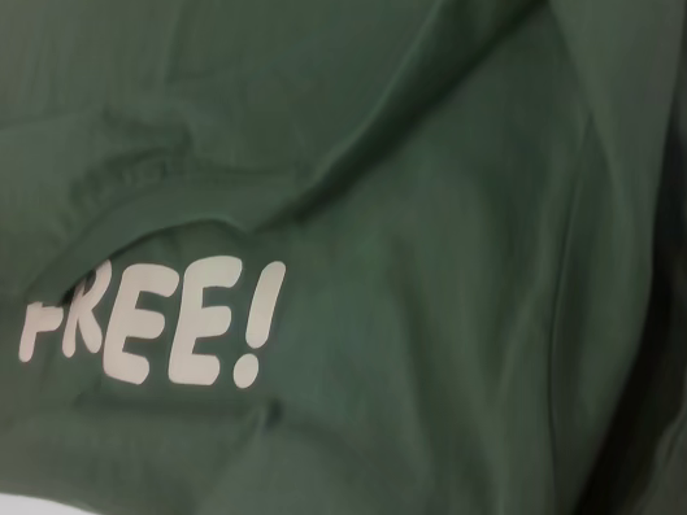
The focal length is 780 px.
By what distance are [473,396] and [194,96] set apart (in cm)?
20.8

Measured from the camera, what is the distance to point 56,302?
397 mm

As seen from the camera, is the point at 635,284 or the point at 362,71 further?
the point at 362,71

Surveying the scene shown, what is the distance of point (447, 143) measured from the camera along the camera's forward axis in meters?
0.280

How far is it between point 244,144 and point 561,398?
0.177 meters

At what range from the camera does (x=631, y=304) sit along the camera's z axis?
0.228 metres

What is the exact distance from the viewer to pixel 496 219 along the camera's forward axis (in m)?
0.257

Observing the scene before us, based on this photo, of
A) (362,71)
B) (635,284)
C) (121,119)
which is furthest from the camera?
(121,119)

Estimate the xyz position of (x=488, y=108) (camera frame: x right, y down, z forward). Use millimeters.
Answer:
(51, -52, 276)

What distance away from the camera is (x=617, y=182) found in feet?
0.787

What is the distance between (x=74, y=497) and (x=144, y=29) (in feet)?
0.775

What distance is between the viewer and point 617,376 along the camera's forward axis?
0.747 ft

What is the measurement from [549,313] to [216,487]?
14.3 cm

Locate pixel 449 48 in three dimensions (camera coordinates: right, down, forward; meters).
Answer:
(0.039, -0.076, 0.287)

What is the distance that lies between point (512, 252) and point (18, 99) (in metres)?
0.348

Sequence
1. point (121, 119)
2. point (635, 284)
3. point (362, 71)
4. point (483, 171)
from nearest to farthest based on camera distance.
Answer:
point (635, 284) < point (483, 171) < point (362, 71) < point (121, 119)

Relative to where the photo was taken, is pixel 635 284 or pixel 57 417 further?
pixel 57 417

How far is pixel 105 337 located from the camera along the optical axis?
36.2 centimetres

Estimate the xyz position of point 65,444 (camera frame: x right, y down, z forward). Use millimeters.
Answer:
(-123, 83, 351)

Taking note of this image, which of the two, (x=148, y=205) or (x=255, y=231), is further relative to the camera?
(x=148, y=205)

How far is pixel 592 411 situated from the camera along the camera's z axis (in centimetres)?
23.0

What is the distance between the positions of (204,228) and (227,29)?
102 mm

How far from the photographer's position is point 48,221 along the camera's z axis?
0.416 m
